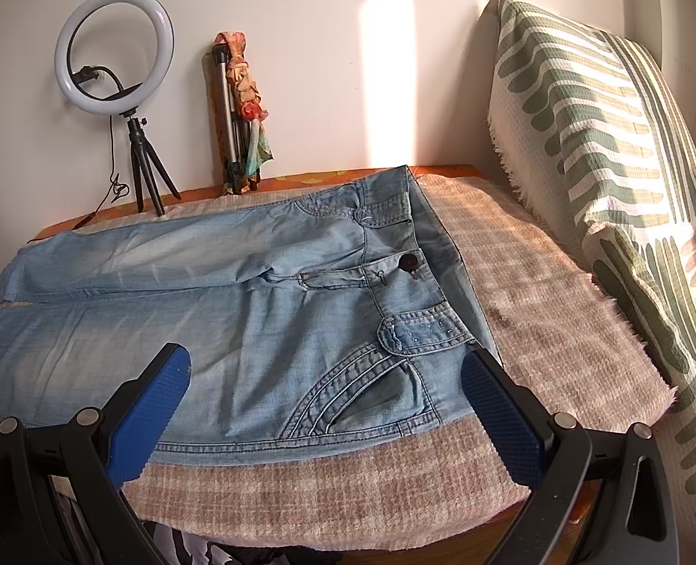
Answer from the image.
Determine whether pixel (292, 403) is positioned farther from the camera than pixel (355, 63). Nope
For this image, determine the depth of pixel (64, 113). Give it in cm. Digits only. 46.5
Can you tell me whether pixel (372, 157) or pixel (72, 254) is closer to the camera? pixel (72, 254)
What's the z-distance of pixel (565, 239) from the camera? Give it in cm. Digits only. 45.6
